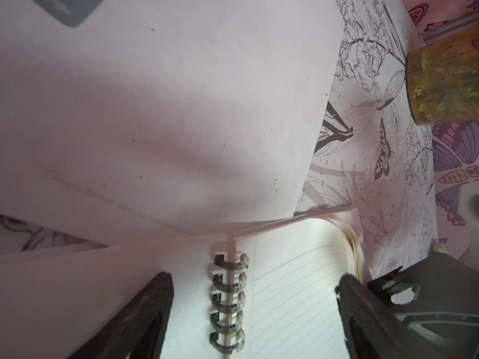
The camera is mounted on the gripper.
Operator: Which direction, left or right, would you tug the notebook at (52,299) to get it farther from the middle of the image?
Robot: Left.
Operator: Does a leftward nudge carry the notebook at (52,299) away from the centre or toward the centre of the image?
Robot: Away from the centre.
